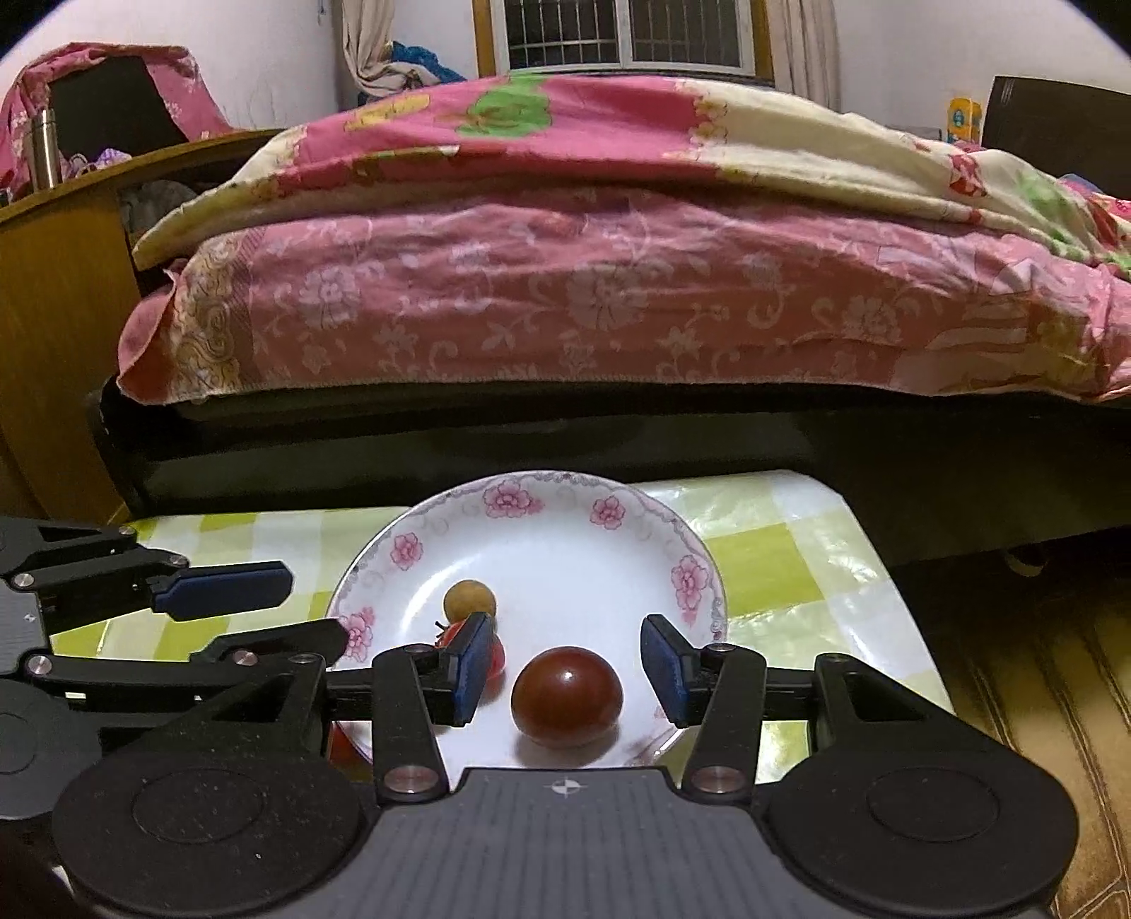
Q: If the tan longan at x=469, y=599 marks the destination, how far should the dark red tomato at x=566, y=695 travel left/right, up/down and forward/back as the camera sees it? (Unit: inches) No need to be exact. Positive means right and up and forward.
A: [-2, 1, 2]
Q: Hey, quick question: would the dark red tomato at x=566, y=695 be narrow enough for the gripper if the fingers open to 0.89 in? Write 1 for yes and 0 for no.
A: 0
